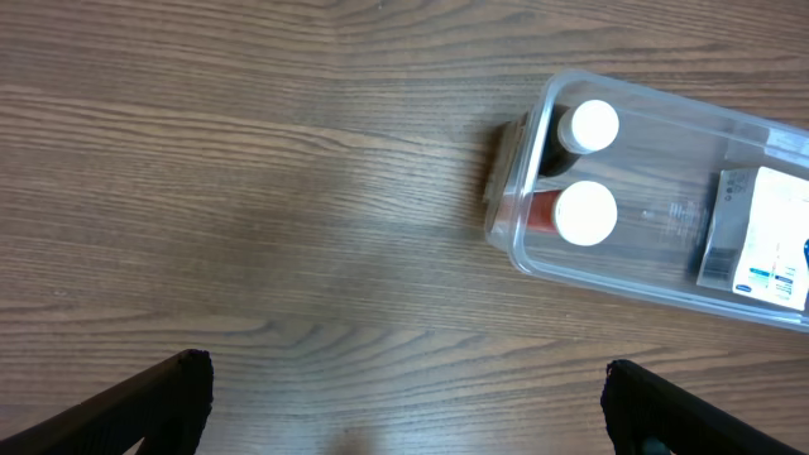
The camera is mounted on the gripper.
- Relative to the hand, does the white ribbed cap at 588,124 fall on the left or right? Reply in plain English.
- Relative to my fingers, the white ribbed cap at 588,124 is on my right.
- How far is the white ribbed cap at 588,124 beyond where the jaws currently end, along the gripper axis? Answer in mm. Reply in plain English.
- Only counting the approach direction, the white ribbed cap at 588,124 is forward of the fingertip plane by 170 mm.
